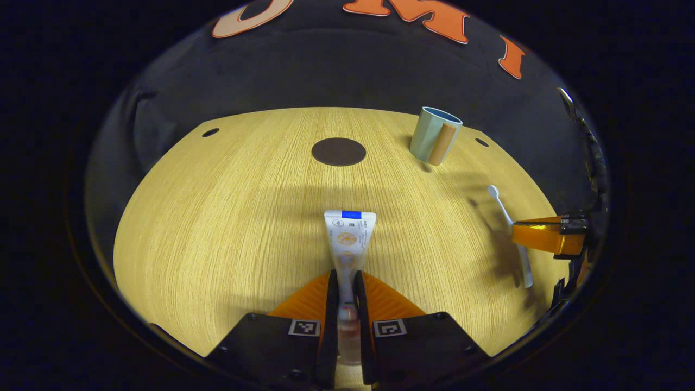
> Estimate how far from the lens point (339,156) is. Use centimeters. Number only.
31.5
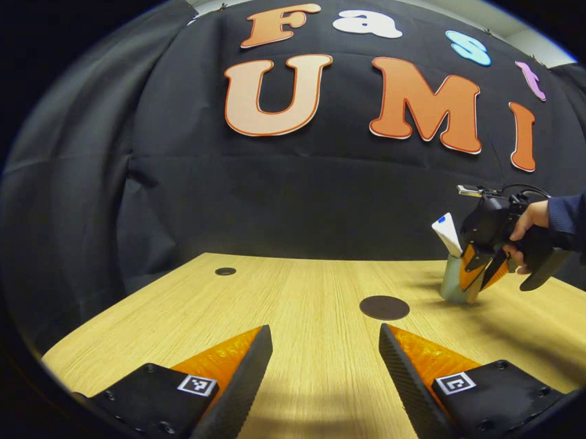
> Estimate how far from the lens the coaster seen at (384,307) is. Use centimeters. Number only.
40.0
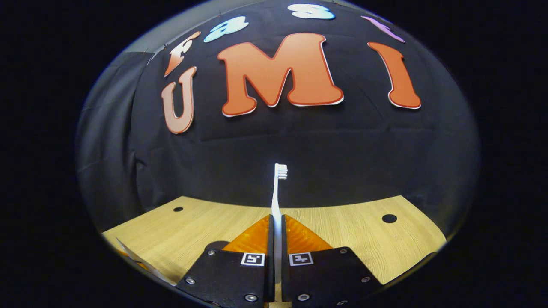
> Estimate how far from the lens point (339,145) is. Use centimeters. Number only.
35.3
